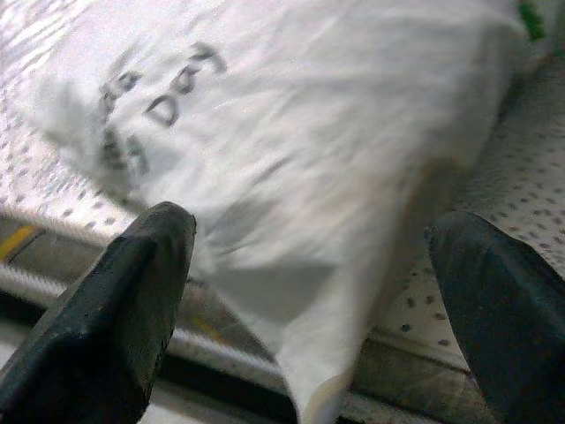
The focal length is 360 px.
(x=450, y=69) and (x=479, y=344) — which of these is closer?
(x=479, y=344)

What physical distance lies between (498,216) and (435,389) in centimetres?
17.7

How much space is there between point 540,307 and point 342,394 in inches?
6.44

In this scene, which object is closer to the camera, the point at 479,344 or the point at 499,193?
the point at 479,344

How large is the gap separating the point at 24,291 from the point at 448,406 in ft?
1.470

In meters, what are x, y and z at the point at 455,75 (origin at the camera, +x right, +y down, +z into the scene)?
(0.114, -0.087, 0.235)

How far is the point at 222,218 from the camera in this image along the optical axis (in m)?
0.203

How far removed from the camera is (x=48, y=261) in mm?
341

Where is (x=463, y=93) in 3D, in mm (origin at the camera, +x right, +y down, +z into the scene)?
(121, -76, 237)

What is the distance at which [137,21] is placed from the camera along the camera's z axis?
25.9cm

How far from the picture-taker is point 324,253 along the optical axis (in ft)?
0.609

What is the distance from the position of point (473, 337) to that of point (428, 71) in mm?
194

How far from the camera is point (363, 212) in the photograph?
18.8 centimetres

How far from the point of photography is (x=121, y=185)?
297 millimetres

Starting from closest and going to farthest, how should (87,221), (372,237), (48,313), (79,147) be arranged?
(48,313)
(372,237)
(79,147)
(87,221)

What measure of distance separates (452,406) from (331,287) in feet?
0.531

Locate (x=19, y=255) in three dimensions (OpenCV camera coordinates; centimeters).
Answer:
(-25.7, 4.7, 35.2)

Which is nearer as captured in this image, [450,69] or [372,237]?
[372,237]

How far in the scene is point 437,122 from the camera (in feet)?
0.726

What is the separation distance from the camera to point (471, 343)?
0.082 meters

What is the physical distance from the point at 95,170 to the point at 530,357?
0.318 metres

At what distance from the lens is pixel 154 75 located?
0.234 m

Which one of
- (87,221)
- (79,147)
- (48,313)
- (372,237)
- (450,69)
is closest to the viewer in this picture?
(48,313)
